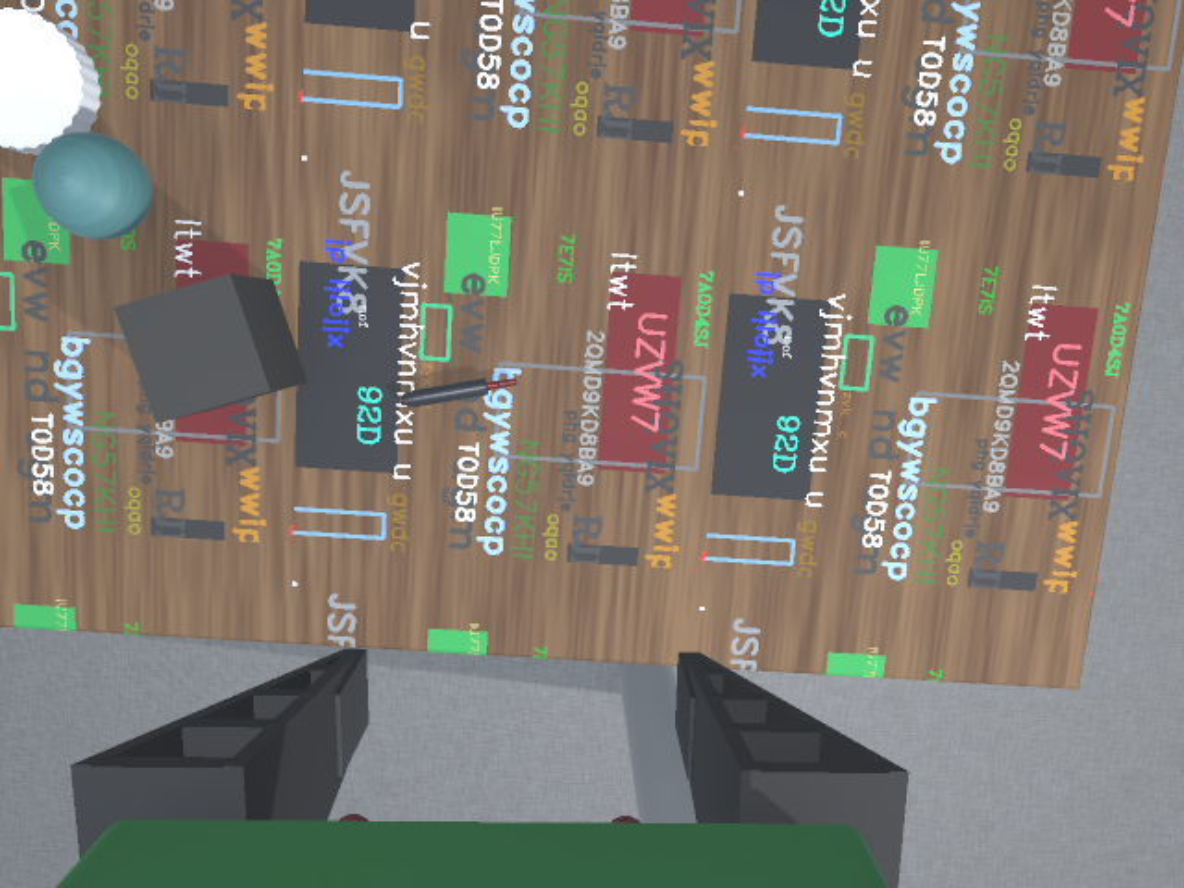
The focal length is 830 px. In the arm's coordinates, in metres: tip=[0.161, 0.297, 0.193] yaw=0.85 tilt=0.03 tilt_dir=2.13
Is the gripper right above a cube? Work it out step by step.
Cube: pixel (209, 345)
Going straight down, the gripper lands at: (549, 481)
Offset right in the picture ~ -0.134 m
Offset up in the picture ~ 0.062 m
Picture right, in the arm's axes = (cos(yaw), sin(yaw)) = (cos(0.85), sin(0.85)) = (0.660, 0.751)
Picture up, in the arm's axes = (-sin(yaw), cos(yaw)) = (-0.751, 0.660)
Move = offset right * picture right + offset up * picture up = -0.134 * (0.660, 0.751) + 0.062 * (-0.751, 0.660) = (-0.135, -0.060) m
Target = tip + move = (0.161, 0.297) + (-0.135, -0.060) = (0.026, 0.237) m
Distance to move = sqrt((-0.135)**2 + (-0.060)**2) = 0.148 m
Lined up (within 0.02 m)? 0.148 >= 0.02, so no
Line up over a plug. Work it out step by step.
Plug: pixel (452, 393)
Going straight down, the gripper lands at: (549, 481)
Offset right in the picture ~ -0.043 m
Offset up in the picture ~ 0.042 m
Picture right, in the arm's axes = (cos(yaw), sin(yaw)) = (cos(0.85), sin(0.85)) = (0.660, 0.751)
Picture up, in the arm's axes = (-sin(yaw), cos(yaw)) = (-0.751, 0.660)
Move = offset right * picture right + offset up * picture up = -0.043 * (0.660, 0.751) + 0.042 * (-0.751, 0.660) = (-0.060, -0.005) m
Target = tip + move = (0.161, 0.297) + (-0.060, -0.005) = (0.101, 0.292) m
Distance to move = sqrt((-0.060)**2 + (-0.005)**2) = 0.060 m
Lined up already (within 0.02 m)? 0.060 >= 0.02, so no
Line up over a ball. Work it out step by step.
Ball: pixel (93, 185)
Going straight down, the gripper lands at: (549, 481)
Offset right in the picture ~ -0.180 m
Offset up in the picture ~ 0.123 m
Picture right, in the arm's axes = (cos(yaw), sin(yaw)) = (cos(0.85), sin(0.85)) = (0.660, 0.751)
Picture up, in the arm's axes = (-sin(yaw), cos(yaw)) = (-0.751, 0.660)
Move = offset right * picture right + offset up * picture up = -0.180 * (0.660, 0.751) + 0.123 * (-0.751, 0.660) = (-0.211, -0.054) m
Target = tip + move = (0.161, 0.297) + (-0.211, -0.054) = (-0.050, 0.243) m
Distance to move = sqrt((-0.211)**2 + (-0.054)**2) = 0.218 m
Lined up already (within 0.02 m)? 0.218 >= 0.02, so no
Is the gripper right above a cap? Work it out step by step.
Cap: pixel (43, 82)
Going straight down, the gripper lands at: (549, 481)
Offset right in the picture ~ -0.212 m
Offset up in the picture ~ 0.168 m
Picture right, in the arm's axes = (cos(yaw), sin(yaw)) = (cos(0.85), sin(0.85)) = (0.660, 0.751)
Picture up, in the arm's axes = (-sin(yaw), cos(yaw)) = (-0.751, 0.660)
Move = offset right * picture right + offset up * picture up = -0.212 * (0.660, 0.751) + 0.168 * (-0.751, 0.660) = (-0.266, -0.048) m
Target = tip + move = (0.161, 0.297) + (-0.266, -0.048) = (-0.105, 0.249) m
Distance to move = sqrt((-0.266)**2 + (-0.048)**2) = 0.270 m
Lined up (within 0.02 m)? 0.270 >= 0.02, so no
